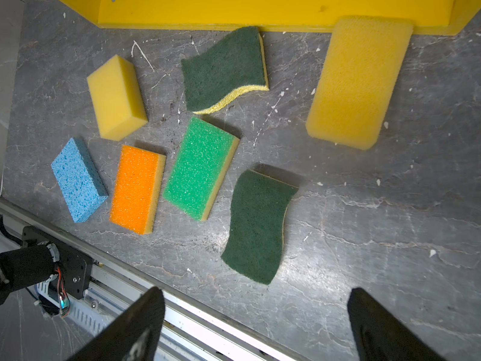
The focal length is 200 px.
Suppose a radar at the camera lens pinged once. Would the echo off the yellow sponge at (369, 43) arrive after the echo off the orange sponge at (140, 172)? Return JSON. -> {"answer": "no"}
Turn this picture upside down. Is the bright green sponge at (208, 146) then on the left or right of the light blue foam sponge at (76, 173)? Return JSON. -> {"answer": "left"}
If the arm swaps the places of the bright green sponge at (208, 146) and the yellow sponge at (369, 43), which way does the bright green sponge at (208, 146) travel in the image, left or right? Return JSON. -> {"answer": "right"}
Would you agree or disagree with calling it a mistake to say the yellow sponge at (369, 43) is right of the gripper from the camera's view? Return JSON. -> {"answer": "disagree"}
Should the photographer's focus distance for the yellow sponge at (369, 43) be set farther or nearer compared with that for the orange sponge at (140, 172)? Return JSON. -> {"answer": "nearer"}
